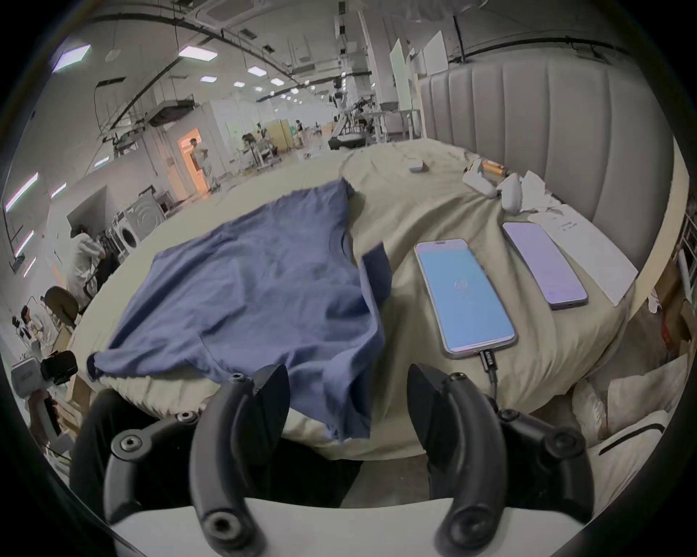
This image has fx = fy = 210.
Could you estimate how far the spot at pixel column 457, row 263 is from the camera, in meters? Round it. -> The camera is 0.21m from the spot at pixel column 457, row 263.
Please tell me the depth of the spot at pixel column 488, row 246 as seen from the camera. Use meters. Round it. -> The depth is 0.23m.
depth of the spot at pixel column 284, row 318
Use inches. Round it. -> About 8in from the camera.
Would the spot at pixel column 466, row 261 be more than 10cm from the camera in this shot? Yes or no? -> yes
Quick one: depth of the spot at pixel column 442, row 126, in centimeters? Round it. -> The spot at pixel column 442, row 126 sits about 68cm away.
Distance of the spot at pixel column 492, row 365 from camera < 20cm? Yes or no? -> yes
